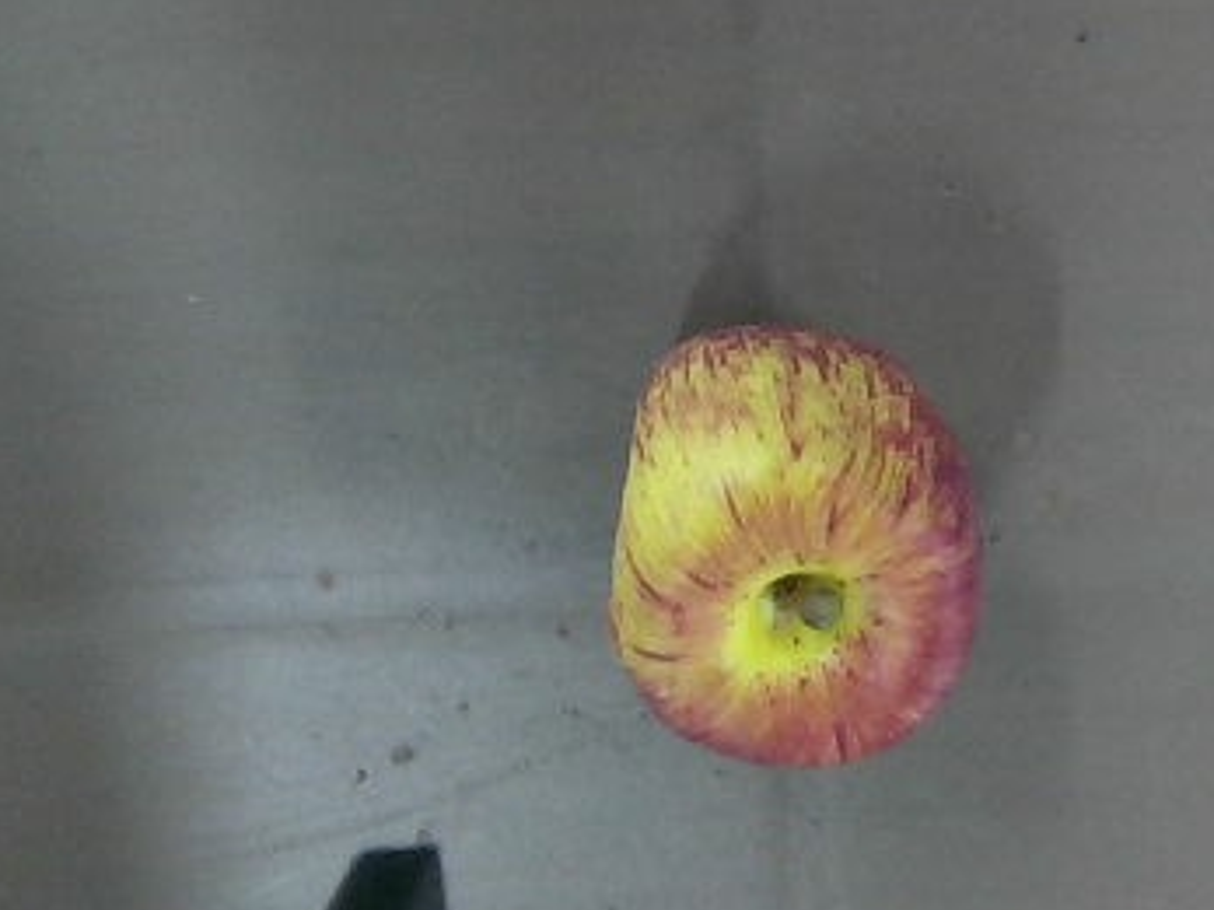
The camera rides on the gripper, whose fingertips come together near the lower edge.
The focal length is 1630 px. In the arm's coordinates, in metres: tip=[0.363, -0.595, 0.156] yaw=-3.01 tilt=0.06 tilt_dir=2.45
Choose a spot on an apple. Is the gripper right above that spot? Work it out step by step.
Apple: pixel (799, 554)
Spot straight below the gripper: (869, 575)
Gap right in the image ≈ -0.011 m
Gap up in the image ≈ 0.004 m
Image right, in the arm's axes = (cos(yaw), sin(yaw)) = (cos(-3.01), sin(-3.01)) = (-0.991, -0.131)
Image up, in the arm's axes = (-sin(yaw), cos(yaw)) = (0.131, -0.991)
Move = gap right × image right + gap up × image up = -0.011 × (-0.991, -0.131) + 0.004 × (0.131, -0.991) = (0.011, -0.003) m
Goal = tip + move = (0.363, -0.595) + (0.011, -0.003) = (0.374, -0.598) m
Length of the move = √(0.011² + (-0.003)²) = 0.011 m
Lined up (within 0.02 m)? 0.011 < 0.02, so yes
